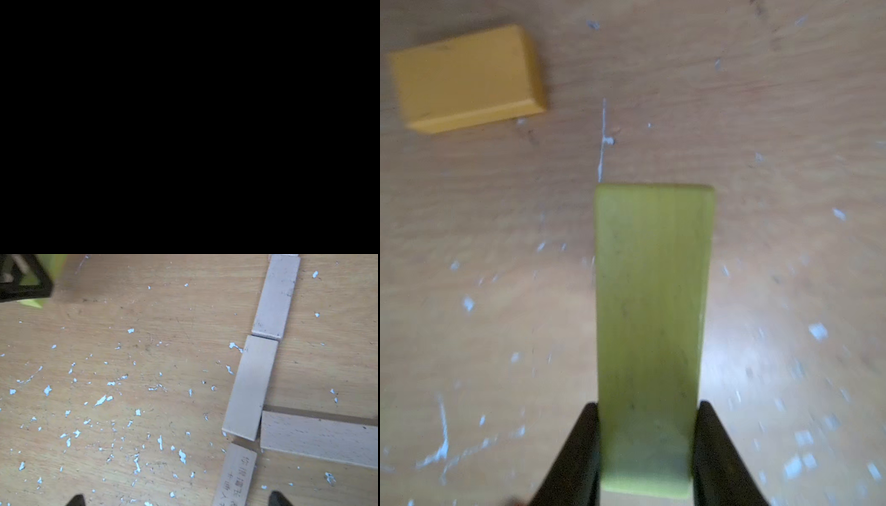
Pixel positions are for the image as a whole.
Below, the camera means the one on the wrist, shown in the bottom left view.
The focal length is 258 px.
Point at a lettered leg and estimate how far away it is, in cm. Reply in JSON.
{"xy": [230, 500], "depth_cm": 20.8}
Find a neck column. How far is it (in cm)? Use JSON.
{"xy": [276, 294], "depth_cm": 26.2}
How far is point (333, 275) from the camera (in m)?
0.268
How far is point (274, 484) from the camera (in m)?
0.216
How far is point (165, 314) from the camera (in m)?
0.301
